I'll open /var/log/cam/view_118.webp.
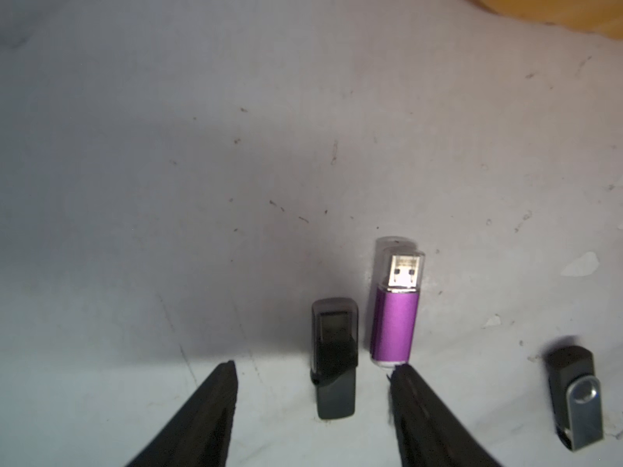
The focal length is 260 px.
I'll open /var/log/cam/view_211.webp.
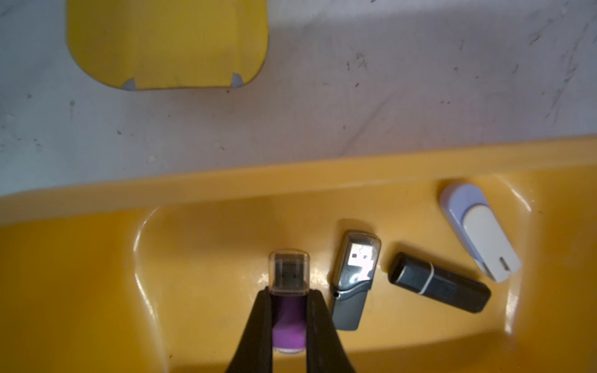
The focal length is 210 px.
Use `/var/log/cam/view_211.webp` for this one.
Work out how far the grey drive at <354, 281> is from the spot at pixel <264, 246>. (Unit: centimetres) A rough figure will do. 5 cm
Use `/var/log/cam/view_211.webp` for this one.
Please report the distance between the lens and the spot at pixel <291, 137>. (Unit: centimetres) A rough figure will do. 11 cm
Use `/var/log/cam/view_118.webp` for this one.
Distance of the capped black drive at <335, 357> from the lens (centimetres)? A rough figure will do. 11 cm
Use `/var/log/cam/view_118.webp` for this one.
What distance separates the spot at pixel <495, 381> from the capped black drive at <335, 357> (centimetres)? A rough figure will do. 9 cm
